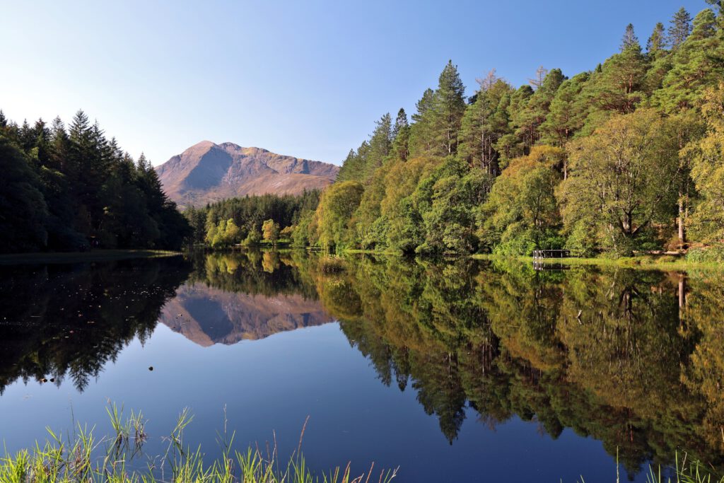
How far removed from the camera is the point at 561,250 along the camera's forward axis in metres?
47.6

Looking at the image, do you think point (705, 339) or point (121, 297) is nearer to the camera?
point (705, 339)

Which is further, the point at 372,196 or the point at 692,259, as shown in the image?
the point at 372,196

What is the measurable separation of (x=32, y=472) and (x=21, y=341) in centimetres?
941

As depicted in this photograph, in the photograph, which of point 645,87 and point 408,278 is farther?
point 645,87

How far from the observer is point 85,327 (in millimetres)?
14203

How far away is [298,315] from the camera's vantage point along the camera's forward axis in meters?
19.2

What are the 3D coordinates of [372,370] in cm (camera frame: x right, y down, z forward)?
(29, 338, 1062)

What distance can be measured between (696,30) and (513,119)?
27592 mm

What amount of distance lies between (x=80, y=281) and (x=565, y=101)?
214 feet

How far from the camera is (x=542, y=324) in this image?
14.5m

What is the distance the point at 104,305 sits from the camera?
18.7 metres

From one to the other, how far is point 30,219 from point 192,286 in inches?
1201

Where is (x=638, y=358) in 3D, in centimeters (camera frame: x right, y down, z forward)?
(702, 298, 1030)

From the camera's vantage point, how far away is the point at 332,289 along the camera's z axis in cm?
2639

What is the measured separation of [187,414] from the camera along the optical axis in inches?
309

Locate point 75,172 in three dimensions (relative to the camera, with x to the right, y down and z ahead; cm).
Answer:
(-4527, -1083, 6412)

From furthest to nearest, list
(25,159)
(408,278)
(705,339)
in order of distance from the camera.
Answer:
(25,159), (408,278), (705,339)

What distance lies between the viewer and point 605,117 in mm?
50469

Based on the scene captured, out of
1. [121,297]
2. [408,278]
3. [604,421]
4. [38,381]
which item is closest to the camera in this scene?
[604,421]

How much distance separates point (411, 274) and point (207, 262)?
38.8 metres

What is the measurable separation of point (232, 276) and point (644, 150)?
40.2 metres

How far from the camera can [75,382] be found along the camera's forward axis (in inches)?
364
